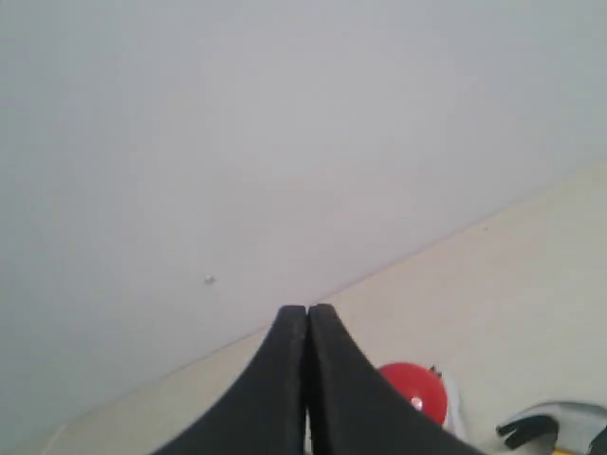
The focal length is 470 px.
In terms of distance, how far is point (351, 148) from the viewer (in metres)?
0.60

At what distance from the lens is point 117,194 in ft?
2.19

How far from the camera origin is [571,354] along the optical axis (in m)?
0.40

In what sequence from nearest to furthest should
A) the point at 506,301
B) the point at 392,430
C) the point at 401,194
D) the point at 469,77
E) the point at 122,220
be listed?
the point at 392,430 < the point at 506,301 < the point at 469,77 < the point at 401,194 < the point at 122,220

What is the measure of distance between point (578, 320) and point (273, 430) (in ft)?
1.45

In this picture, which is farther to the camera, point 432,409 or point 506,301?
point 506,301

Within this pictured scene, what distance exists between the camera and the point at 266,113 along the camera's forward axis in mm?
583

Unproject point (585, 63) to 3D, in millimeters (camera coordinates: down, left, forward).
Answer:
(-160, -313, 520)

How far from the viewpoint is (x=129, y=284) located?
29.64 inches

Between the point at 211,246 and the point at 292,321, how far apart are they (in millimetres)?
612

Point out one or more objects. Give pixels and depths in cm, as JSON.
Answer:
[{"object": "red button", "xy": [414, 392], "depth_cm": 38.4}]

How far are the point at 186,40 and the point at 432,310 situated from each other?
0.42 metres

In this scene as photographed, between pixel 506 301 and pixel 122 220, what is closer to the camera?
pixel 506 301

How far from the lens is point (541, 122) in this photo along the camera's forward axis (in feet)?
1.83

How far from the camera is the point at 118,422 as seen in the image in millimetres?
806

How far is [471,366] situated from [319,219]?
0.28m

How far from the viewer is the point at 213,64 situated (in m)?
0.56

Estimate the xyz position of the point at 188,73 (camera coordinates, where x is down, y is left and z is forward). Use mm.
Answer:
(-163, 137, 565)
